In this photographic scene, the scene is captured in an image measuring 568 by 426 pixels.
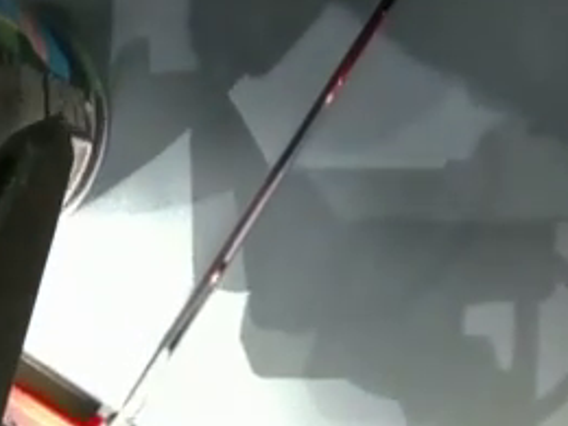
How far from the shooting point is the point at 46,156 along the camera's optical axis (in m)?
0.11

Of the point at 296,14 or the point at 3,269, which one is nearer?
the point at 3,269

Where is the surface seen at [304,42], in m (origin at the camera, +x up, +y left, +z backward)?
(0.050, -0.006, -0.206)

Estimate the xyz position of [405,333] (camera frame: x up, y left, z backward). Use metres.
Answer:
(-0.034, -0.035, -0.207)

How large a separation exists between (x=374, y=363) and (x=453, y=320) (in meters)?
0.03

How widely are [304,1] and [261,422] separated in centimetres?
12.2

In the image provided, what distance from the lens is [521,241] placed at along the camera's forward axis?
20.7 cm

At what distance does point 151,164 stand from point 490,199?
0.10 m

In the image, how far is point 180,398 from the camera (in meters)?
0.21

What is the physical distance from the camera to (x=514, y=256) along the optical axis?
8.15 inches

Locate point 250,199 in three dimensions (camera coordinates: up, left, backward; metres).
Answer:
(0.004, 0.009, -0.207)

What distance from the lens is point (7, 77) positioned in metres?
0.14

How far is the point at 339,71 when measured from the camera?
20.7 cm

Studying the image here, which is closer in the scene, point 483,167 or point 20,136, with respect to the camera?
point 20,136

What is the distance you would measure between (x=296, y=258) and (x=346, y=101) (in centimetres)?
4.8

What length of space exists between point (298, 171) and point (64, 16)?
8.2 cm

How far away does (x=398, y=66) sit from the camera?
0.678 ft

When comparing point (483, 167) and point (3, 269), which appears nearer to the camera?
point (3, 269)

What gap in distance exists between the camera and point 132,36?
0.676 ft

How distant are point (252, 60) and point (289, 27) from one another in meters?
0.01

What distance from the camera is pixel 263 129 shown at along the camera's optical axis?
0.677 feet
